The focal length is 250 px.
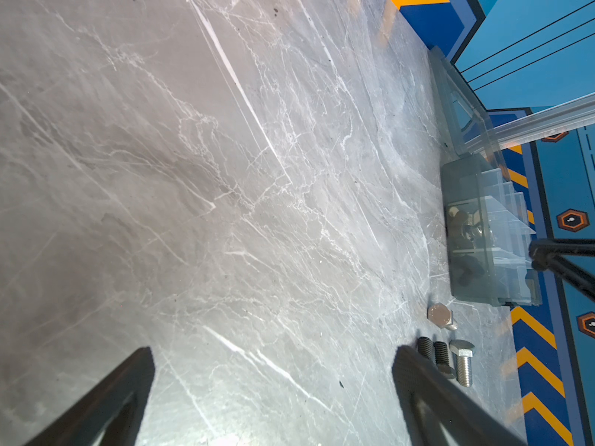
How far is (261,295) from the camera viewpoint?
0.167 m

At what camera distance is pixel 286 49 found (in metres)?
0.216

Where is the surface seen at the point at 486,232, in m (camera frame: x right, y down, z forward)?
(0.246, 0.011, 0.355)

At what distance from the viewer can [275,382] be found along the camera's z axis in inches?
6.55

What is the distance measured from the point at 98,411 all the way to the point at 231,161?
5.27 inches

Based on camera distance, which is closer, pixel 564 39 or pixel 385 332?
pixel 385 332

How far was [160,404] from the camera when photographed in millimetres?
120

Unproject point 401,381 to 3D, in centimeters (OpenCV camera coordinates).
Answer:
(3.9, 5.7, 10.2)

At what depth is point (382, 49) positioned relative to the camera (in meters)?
0.340

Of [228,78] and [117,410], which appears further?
[228,78]

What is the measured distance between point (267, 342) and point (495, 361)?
48.3 cm

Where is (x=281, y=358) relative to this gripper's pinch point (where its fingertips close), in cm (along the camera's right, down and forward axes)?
(-0.2, 3.7, 7.7)

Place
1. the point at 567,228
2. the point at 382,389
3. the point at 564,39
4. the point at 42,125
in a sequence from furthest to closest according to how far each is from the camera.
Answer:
the point at 567,228 → the point at 564,39 → the point at 382,389 → the point at 42,125

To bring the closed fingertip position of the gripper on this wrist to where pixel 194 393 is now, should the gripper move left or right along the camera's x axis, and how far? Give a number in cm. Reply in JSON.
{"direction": "left", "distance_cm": 4.6}

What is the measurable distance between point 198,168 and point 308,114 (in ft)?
0.388

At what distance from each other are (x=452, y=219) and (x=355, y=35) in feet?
0.891

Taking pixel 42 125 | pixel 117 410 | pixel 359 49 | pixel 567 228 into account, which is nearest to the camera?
pixel 117 410

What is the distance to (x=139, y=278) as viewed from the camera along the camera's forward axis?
0.120 metres

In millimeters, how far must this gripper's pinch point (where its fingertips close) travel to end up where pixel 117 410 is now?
50

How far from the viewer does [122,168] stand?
121 mm

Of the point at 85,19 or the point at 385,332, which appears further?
the point at 385,332

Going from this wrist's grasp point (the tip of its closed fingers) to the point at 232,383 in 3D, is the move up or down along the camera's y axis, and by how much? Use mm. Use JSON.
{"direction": "down", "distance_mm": 40}

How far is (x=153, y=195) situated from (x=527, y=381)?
0.807 m

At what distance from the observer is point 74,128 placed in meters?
0.109

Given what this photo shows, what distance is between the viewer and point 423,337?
292 mm

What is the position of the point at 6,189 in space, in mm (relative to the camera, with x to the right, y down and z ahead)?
(-120, -13, 92)

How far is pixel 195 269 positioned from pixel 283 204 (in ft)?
0.261
